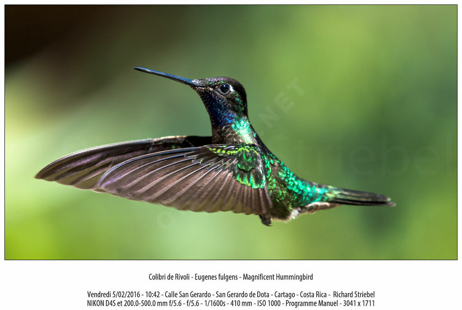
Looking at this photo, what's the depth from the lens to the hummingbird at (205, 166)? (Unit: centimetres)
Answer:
22
